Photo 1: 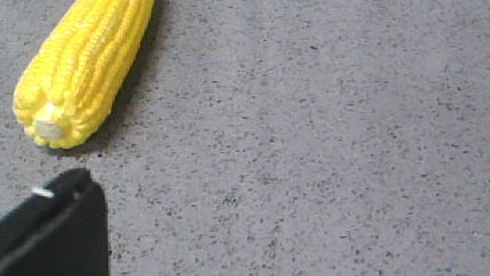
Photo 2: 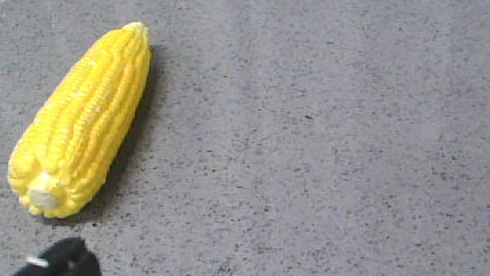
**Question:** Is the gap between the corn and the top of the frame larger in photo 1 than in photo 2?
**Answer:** no

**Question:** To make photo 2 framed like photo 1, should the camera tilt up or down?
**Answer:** down

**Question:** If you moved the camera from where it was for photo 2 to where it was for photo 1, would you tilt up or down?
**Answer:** down

